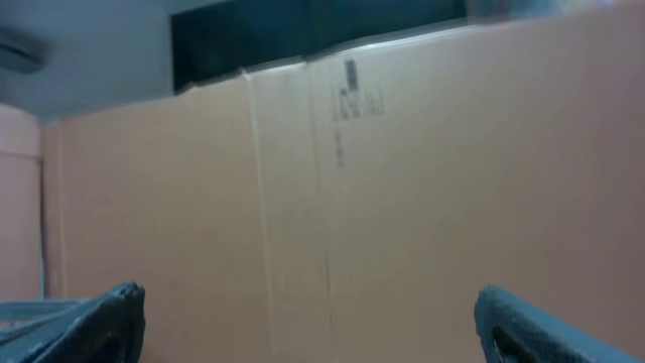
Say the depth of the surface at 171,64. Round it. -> The camera is 71 in from the surface at 171,64.
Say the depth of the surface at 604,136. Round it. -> The camera is 22 in from the surface at 604,136.
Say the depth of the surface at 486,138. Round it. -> The camera is 24 in from the surface at 486,138.
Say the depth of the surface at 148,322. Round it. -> The camera is 33 in from the surface at 148,322.
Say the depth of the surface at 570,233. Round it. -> The camera is 22 in from the surface at 570,233.
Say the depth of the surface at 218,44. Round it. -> The camera is 66 in from the surface at 218,44.
